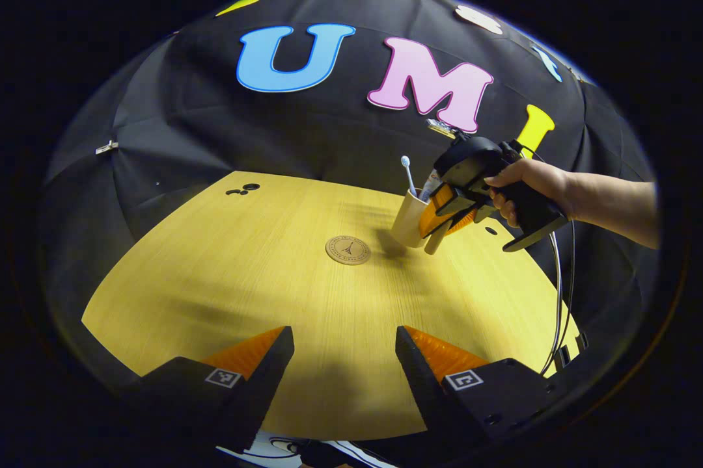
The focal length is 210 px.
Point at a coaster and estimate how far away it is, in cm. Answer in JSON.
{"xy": [347, 249], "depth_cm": 41.4}
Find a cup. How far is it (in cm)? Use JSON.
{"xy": [410, 219], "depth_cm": 34.2}
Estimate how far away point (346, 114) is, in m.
0.488
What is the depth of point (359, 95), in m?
0.440
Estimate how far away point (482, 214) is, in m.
0.264
